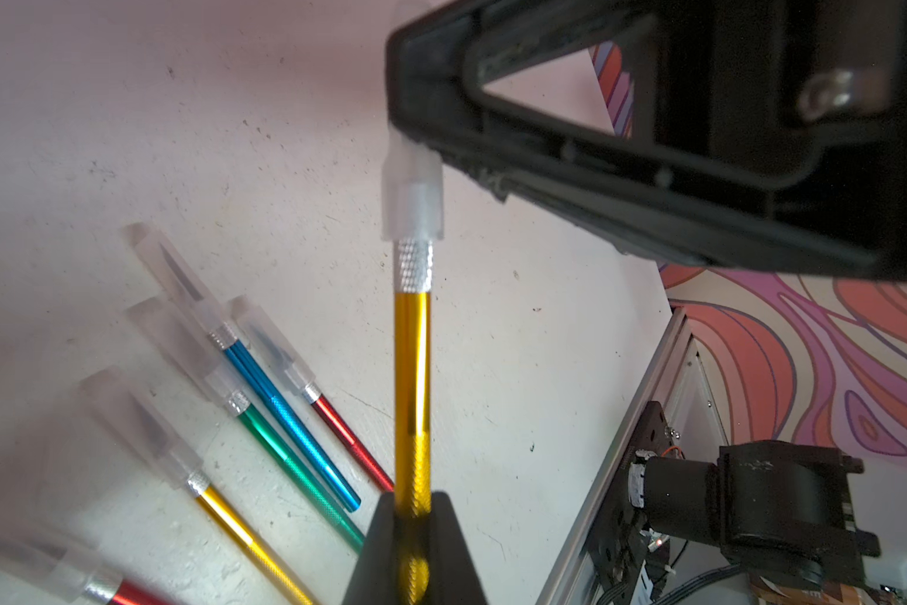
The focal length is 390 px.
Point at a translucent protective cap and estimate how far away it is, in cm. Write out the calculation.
Position in the image: (125, 411)
Edges: (91, 376), (189, 478)
Apparent size = sqrt((189 - 91)^2 + (478 - 376)^2) = 141 px
Real size ≈ 4.8 cm
Distance = focal length * real size / apparent size = 390 * 4.8 / 141 = 13.3 cm
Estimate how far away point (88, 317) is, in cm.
13.5
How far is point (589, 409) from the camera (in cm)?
35.0
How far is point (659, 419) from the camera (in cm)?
42.2
